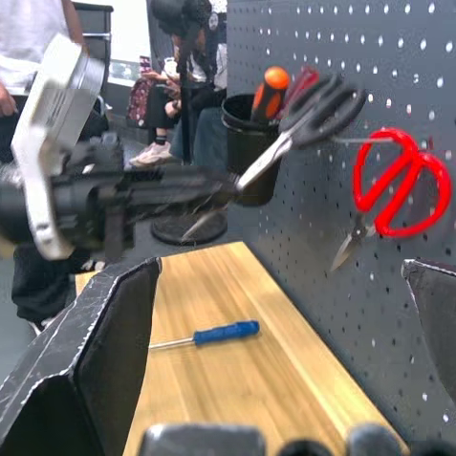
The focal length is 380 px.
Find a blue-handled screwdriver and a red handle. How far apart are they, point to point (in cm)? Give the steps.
Blue-handled screwdriver: at (242, 329), depth ≈ 49.0 cm
Red handle: at (414, 160), depth ≈ 29.5 cm
Offset across the image ≈ 23.2 cm
Depth offset = 49.0 - 29.5 = 19.5 cm
Distance = sqrt(offset across the image^2 + depth offset^2) = sqrt(23.2^2 + 19.5^2) = 30.3 cm
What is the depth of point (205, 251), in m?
0.68
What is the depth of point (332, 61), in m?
0.40
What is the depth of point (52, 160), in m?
0.23
